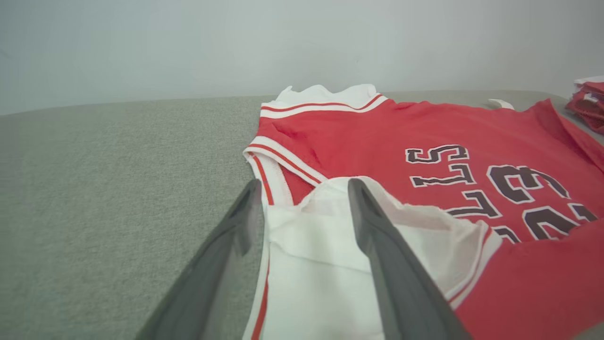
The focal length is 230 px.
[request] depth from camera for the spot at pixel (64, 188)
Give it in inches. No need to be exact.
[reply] Its depth is about 7 in.
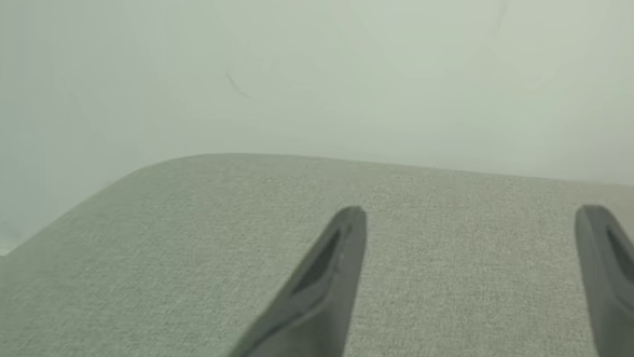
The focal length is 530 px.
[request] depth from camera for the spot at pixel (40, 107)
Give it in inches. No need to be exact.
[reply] Its depth is about 31 in.
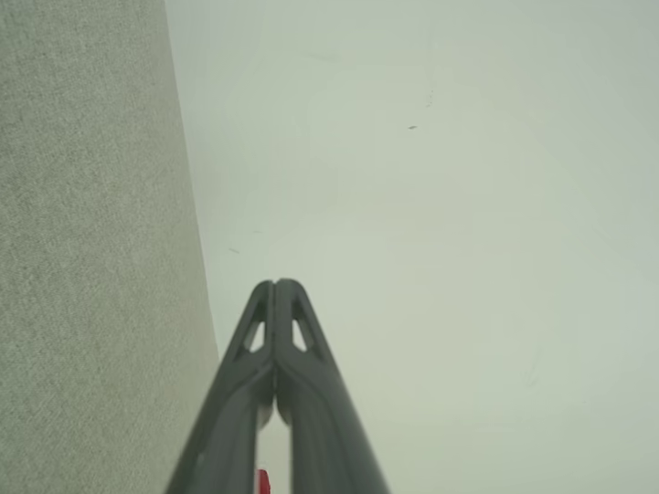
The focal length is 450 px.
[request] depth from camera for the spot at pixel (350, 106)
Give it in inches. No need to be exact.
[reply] Its depth is about 22 in.
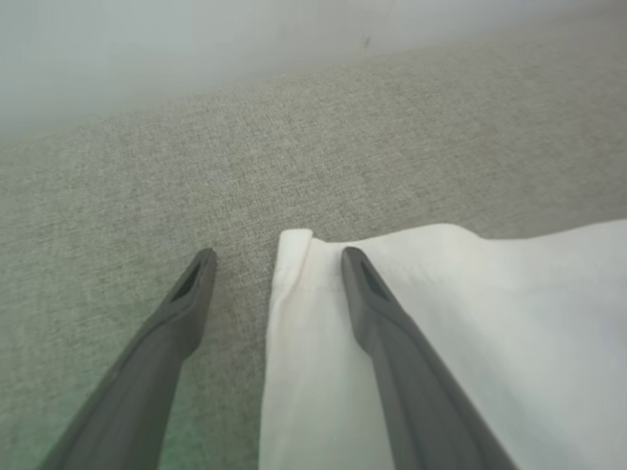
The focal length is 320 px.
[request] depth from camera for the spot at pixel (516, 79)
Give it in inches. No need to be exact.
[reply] Its depth is about 7 in.
